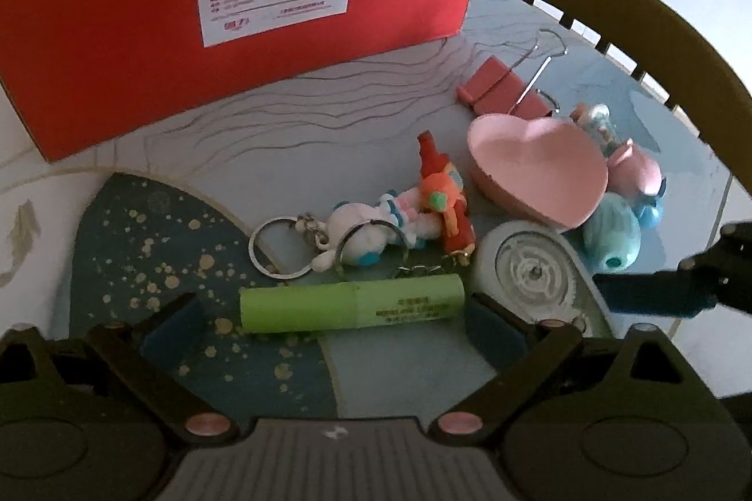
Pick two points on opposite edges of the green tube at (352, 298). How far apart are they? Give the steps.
True size ≈ 1.5 cm
Opposite edges: (351, 282), (354, 327)
Size in pixels = √((354 − 351)² + (327 − 282)²) = 45 px
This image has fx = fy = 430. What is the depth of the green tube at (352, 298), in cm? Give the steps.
Distance = focal length × true size ÷ size in pixels = 430 × 1.5 ÷ 45 = 14.3 cm
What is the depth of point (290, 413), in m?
0.13
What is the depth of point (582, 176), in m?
0.17
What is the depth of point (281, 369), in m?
0.14
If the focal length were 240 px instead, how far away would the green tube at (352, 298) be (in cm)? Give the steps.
Distance = focal length × true size ÷ size in pixels = 240 × 1.5 ÷ 45 = 8.0 cm
